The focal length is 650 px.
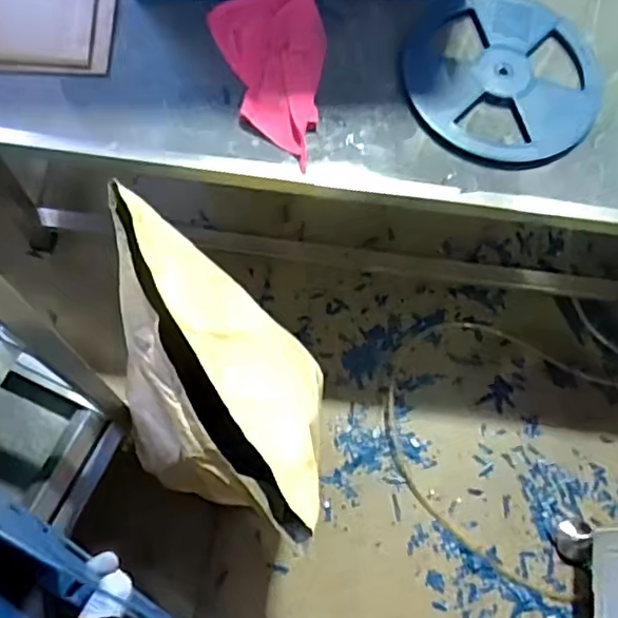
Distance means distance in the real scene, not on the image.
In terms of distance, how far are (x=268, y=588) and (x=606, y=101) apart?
40.03 inches

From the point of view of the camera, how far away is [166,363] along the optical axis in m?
0.745

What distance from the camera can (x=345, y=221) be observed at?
1.392 metres

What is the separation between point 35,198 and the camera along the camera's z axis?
1255 millimetres

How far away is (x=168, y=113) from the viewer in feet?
3.258

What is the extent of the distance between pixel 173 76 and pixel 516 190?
551 millimetres

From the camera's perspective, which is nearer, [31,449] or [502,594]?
[31,449]

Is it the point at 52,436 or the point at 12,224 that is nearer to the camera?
the point at 52,436

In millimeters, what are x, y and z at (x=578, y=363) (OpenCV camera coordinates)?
(554, 112, 1326)

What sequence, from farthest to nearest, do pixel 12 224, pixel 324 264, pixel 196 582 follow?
pixel 324 264 → pixel 12 224 → pixel 196 582

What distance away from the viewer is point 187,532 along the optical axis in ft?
3.765

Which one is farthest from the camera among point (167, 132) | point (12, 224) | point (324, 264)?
point (324, 264)

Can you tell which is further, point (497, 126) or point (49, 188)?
point (49, 188)

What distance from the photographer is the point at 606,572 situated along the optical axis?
3.452 feet

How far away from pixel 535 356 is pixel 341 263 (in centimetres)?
45.3

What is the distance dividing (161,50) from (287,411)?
596mm

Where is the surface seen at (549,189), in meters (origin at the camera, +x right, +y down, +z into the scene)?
(0.362, -0.180, 0.979)

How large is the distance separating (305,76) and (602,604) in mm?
982

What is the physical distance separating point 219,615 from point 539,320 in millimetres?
853

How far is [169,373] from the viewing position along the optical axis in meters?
0.745

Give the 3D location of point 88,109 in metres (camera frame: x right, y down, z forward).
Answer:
(-0.333, -0.300, 0.983)

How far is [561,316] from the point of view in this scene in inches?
52.60

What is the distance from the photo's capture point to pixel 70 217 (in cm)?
130.1
